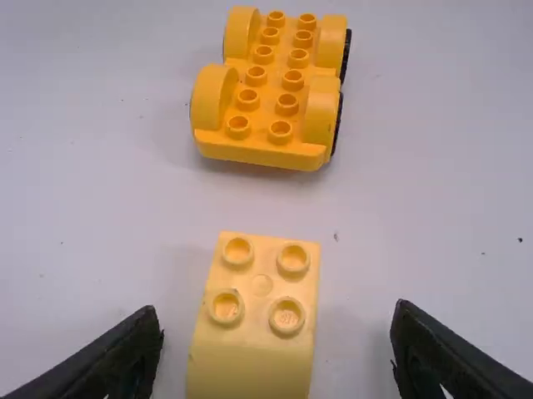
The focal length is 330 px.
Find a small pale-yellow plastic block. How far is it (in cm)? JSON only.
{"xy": [252, 332], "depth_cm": 8.0}
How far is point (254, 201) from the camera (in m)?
0.131
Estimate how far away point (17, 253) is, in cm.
11.9
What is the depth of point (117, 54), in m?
0.188
